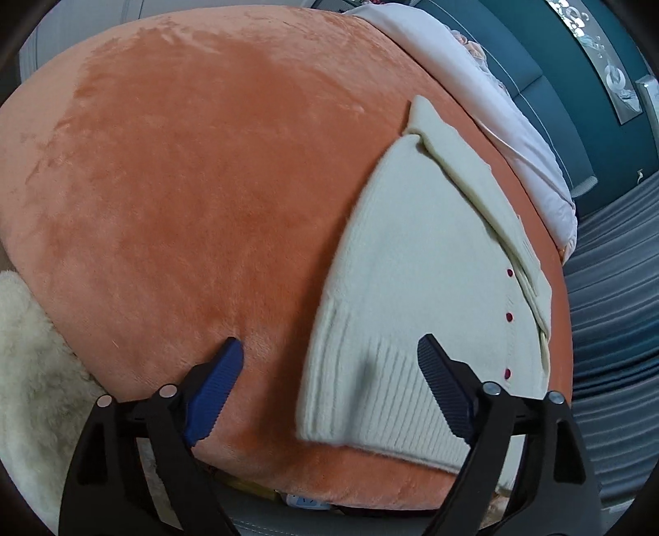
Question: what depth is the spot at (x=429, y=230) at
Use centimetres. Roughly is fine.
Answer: 21 centimetres

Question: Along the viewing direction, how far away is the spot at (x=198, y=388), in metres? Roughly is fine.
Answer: 0.07 metres

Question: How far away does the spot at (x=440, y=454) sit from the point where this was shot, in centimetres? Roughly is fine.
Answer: 14 centimetres

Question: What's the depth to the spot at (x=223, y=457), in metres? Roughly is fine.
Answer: 0.09 metres

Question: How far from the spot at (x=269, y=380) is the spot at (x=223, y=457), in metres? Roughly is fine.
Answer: 0.05 metres

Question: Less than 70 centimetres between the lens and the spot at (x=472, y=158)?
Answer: Yes

